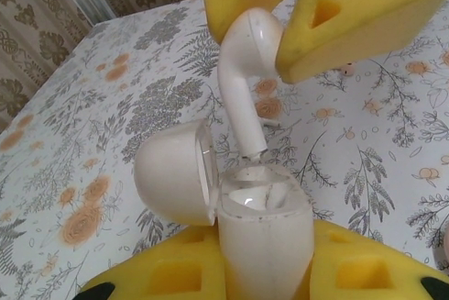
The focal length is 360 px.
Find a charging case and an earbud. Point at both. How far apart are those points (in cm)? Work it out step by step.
Charging case: at (266, 284), depth ≈ 6.8 cm
Earbud: at (237, 77), depth ≈ 7.6 cm
Difference across the image ≈ 4.1 cm
Depth difference = 7.6 - 6.8 = 0.8 cm
Straight-line distance = √(difference across the image² + depth difference²) = √(4.1² + 0.8²) = 4.2 cm
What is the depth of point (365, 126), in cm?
32.9
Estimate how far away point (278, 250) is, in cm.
6.7
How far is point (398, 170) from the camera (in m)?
0.28
